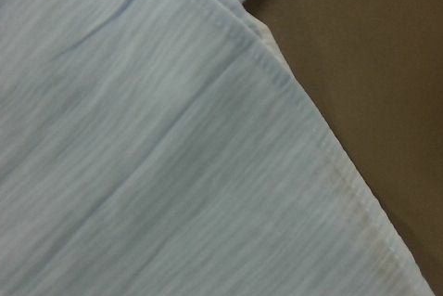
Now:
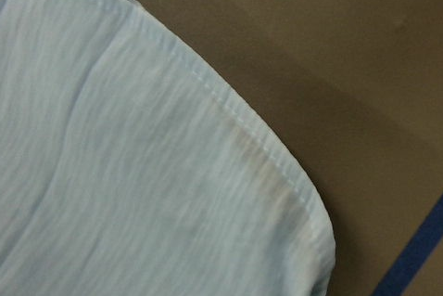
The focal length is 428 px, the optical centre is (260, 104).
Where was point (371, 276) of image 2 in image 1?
out of view
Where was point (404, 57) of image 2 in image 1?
out of view
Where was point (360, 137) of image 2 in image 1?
out of view
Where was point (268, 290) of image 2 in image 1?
out of view
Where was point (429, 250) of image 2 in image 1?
out of view
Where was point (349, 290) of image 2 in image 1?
out of view
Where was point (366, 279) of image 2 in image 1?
out of view
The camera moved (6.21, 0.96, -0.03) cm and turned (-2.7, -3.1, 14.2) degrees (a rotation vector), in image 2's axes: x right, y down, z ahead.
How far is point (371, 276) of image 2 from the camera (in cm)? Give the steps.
Same point in image 1: out of view, so can't triangulate
Depth ≈ 17.9 cm
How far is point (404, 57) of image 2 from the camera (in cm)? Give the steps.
Same point in image 1: out of view, so can't triangulate
Depth ≈ 17.9 cm
